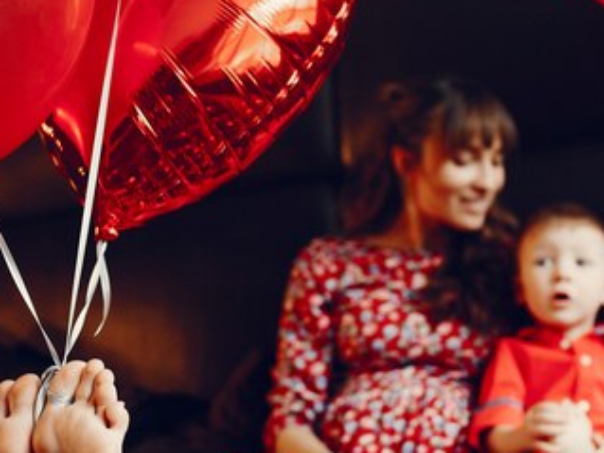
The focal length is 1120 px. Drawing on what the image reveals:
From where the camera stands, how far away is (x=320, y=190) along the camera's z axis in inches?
74.5

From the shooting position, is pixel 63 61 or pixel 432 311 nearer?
pixel 63 61

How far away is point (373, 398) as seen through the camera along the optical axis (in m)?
1.49

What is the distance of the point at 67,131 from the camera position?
3.43 ft

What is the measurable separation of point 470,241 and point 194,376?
57 cm

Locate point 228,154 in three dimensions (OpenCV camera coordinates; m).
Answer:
(-0.07, -0.07, 1.07)

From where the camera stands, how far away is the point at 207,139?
104 centimetres

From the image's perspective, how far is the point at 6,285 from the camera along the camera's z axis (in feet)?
6.75

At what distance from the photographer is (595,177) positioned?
5.50ft

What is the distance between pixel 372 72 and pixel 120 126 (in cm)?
92

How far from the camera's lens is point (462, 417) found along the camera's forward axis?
1449mm

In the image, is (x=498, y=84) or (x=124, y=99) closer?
(x=124, y=99)

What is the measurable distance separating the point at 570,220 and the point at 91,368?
70 cm

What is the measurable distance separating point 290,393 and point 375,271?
0.69 feet

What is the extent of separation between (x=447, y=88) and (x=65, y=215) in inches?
31.2

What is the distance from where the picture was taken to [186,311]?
192 cm

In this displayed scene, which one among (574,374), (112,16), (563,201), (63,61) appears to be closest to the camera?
(63,61)

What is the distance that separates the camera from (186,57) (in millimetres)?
1012

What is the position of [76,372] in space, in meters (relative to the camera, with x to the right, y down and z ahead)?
(-0.20, 0.13, 1.00)

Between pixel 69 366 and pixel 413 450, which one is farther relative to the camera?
pixel 413 450

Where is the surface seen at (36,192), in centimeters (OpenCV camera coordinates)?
(-49, -6, 207)

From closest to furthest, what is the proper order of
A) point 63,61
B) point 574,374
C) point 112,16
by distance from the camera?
point 63,61 < point 112,16 < point 574,374

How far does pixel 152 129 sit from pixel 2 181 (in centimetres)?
117
